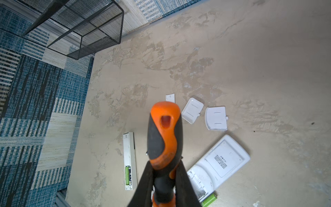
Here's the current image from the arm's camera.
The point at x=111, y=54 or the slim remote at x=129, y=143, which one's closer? slim remote at x=129, y=143
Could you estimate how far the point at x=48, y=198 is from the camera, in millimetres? 556
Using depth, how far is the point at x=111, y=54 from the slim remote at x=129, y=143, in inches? 17
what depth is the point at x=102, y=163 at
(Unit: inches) 18
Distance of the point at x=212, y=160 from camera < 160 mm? no
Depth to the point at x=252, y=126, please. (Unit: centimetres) 23
